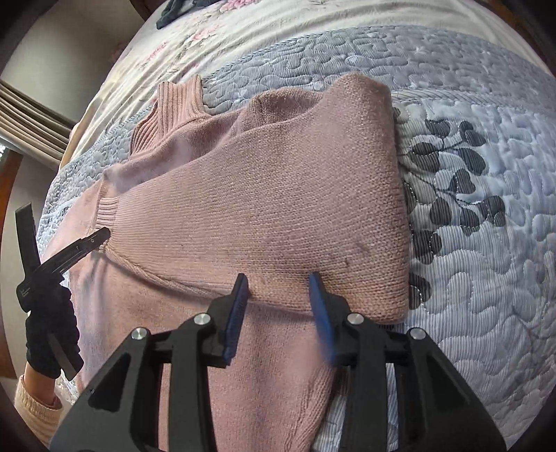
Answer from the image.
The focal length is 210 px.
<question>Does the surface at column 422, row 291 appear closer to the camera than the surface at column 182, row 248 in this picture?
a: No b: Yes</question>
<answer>b</answer>
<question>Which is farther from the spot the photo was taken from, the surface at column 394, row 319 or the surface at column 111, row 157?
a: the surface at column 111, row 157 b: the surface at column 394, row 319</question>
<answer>a</answer>
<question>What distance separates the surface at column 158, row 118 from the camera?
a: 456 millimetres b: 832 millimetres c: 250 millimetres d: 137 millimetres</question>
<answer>c</answer>
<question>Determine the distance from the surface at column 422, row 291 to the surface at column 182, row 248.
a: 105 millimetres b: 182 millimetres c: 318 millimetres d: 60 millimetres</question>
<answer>b</answer>
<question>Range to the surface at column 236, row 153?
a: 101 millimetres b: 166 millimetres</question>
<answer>b</answer>
